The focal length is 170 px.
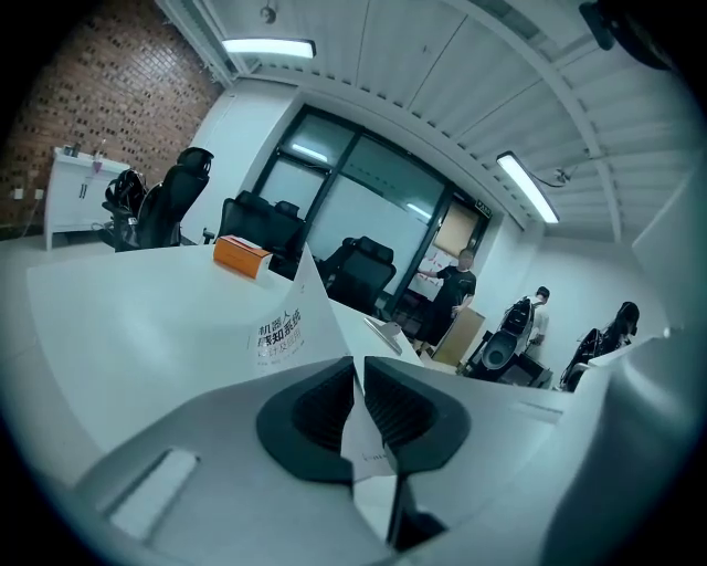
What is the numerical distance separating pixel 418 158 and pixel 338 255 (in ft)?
6.151

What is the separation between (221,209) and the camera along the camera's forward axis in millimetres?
1693

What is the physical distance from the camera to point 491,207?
2.139 m

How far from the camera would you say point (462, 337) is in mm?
2308

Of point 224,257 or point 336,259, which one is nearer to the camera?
point 224,257

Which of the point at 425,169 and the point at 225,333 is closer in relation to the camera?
the point at 225,333

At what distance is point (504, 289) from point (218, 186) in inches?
179.97

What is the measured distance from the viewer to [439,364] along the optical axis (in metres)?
2.315

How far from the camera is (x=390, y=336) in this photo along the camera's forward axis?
1.574ft

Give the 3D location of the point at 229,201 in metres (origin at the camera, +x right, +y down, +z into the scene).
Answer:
(-1.159, -0.696, 1.233)

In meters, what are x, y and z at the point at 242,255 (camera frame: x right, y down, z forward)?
(-0.318, -0.061, 0.414)

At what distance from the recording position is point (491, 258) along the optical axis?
217.7 cm

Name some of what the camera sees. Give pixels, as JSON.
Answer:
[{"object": "raised leaf", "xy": [291, 326]}]

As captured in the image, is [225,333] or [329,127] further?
[329,127]

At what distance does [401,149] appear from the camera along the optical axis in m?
2.028

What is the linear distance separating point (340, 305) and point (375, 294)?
912 mm

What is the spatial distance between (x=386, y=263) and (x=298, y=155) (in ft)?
6.303

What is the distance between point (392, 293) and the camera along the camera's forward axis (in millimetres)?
2490
